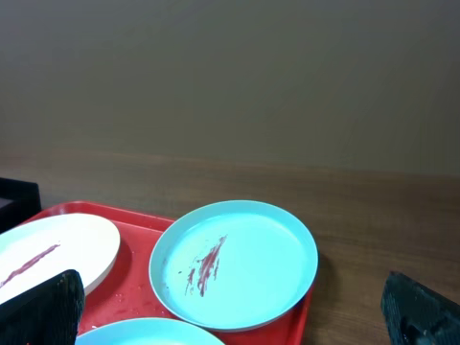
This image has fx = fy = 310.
To aim at the red tray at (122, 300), where should the TCP go, across and up or down?
Left 4.6 inches, down 7.4 inches
Project the fingertip-to-red tray vector onto the approach axis: how long is it?
6.6 inches
How far past the fingertips, in the pointing direction, is the plate at (234, 257)?
8.5 inches
